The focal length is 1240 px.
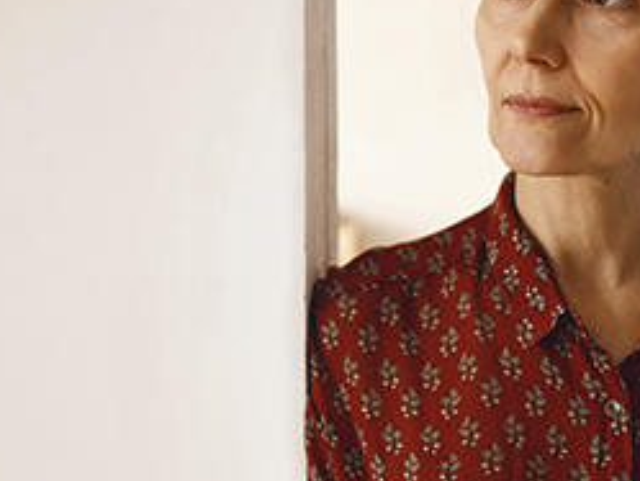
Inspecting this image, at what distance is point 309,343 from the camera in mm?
871

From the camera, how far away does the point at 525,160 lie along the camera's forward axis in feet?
2.77

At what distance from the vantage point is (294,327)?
33.2 inches

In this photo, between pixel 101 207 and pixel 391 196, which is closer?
pixel 101 207

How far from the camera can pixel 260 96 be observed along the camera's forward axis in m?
0.83

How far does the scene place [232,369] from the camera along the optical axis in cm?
84

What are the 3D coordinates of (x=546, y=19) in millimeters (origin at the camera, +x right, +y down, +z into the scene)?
(153, -149, 836)

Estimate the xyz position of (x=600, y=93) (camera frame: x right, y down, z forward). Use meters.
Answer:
(0.19, -0.10, 0.84)

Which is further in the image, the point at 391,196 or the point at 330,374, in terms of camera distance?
the point at 391,196

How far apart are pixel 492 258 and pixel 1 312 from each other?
0.35m

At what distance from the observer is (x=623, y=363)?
88cm

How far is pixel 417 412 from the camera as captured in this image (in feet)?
2.83

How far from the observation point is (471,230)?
3.14ft

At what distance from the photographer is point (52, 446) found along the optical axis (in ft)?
2.73

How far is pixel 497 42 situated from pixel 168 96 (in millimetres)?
227

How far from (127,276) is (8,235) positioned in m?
0.08

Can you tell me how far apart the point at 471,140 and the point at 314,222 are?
3.12 m

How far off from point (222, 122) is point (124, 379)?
0.18m

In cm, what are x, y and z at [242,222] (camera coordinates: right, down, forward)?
(-5, -1, 83)

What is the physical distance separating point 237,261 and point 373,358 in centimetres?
12
